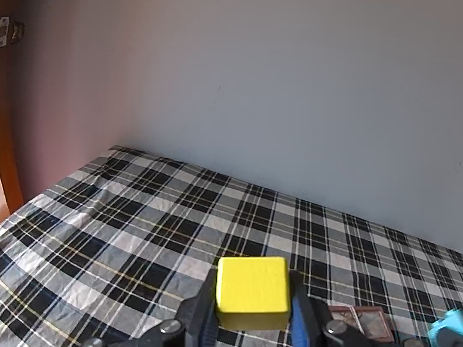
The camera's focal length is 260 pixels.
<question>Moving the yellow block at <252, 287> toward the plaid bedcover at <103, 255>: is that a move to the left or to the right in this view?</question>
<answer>left</answer>
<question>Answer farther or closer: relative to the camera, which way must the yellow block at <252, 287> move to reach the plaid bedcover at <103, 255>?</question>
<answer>farther</answer>
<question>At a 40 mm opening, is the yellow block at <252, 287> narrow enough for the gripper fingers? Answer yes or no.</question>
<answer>yes</answer>
